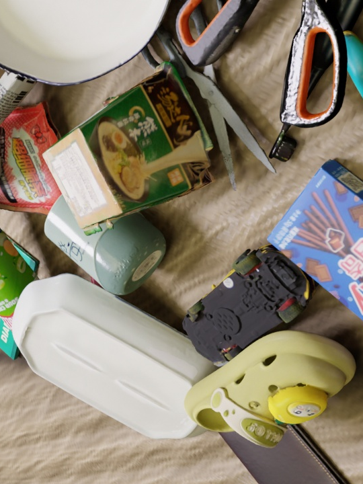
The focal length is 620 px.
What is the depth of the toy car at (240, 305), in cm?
58.0
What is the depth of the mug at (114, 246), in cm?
64.7
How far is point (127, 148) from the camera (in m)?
0.496
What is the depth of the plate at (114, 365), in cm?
69.1
